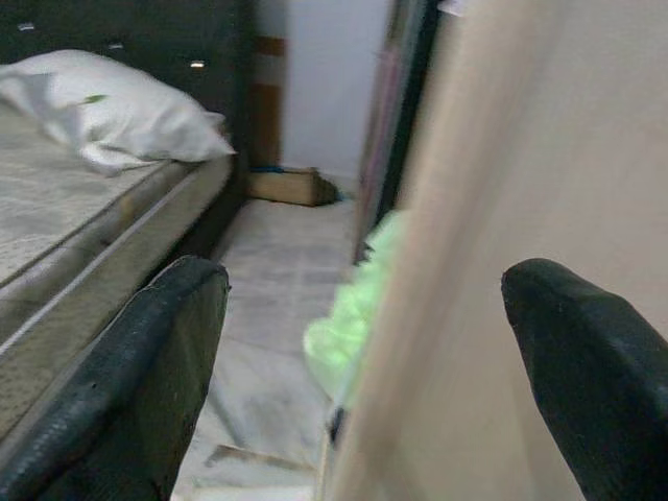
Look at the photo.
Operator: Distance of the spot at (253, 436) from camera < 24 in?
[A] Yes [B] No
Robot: B
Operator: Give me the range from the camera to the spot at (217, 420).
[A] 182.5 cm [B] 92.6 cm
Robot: B
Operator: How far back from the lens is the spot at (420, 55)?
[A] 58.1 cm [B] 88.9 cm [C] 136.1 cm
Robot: B
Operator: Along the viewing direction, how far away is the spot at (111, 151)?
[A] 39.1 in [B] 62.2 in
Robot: A
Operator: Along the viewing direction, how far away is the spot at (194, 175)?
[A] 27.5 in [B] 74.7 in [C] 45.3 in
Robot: C
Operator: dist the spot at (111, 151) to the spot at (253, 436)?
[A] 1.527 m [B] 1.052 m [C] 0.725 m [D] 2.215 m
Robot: C
